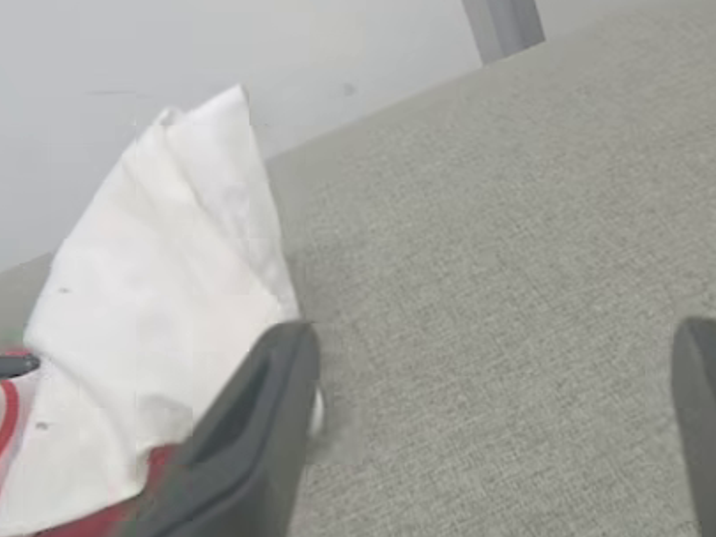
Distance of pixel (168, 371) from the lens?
Close to 25.4 centimeters.

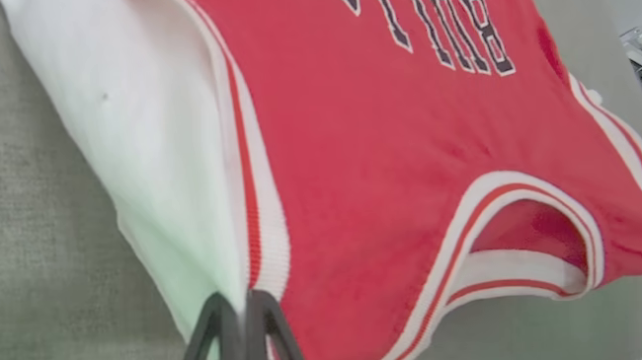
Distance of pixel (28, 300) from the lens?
Close to 12.8 centimeters.

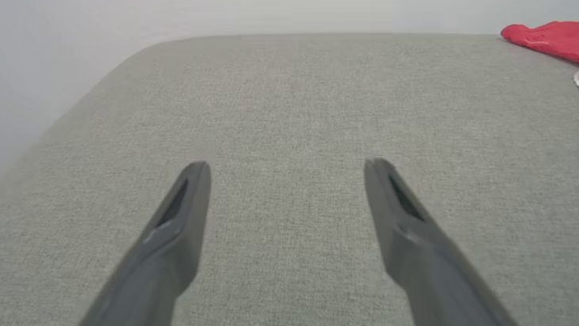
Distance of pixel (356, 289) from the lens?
Close to 23.3 centimeters.

